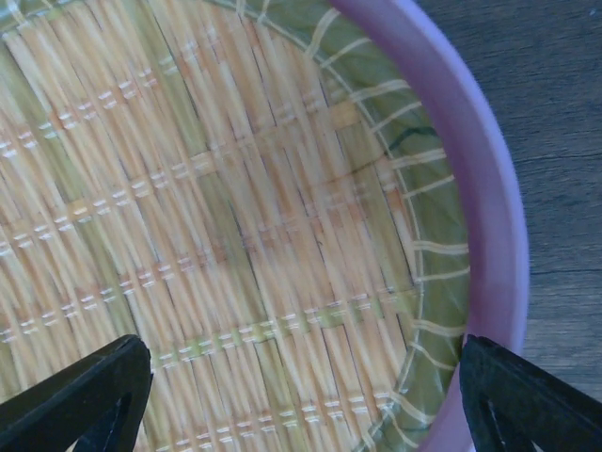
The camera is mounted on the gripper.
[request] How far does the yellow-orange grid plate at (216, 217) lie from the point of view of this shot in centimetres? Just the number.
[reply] 11.4
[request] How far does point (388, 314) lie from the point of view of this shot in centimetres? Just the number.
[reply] 10.7
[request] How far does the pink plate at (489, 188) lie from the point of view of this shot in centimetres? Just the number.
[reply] 10.1
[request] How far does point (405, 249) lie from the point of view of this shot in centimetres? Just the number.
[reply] 10.3
